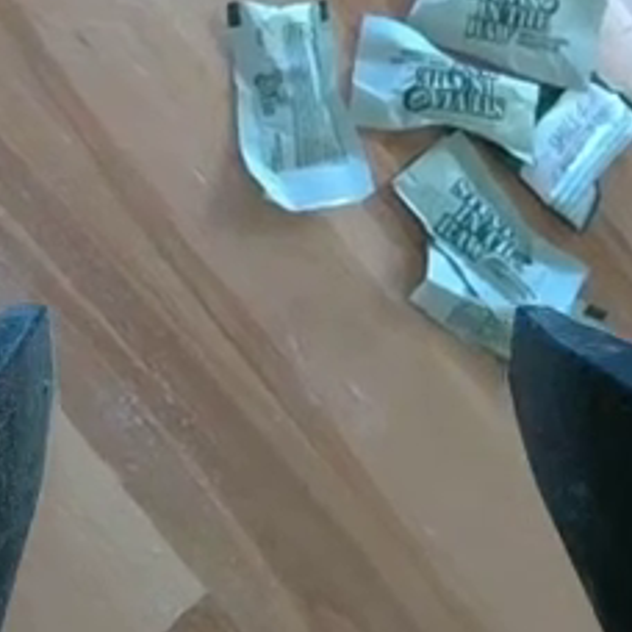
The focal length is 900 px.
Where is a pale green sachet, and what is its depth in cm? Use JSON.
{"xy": [300, 151], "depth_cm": 25.0}
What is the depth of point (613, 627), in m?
0.085
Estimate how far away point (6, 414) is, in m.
0.087
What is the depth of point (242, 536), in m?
0.227
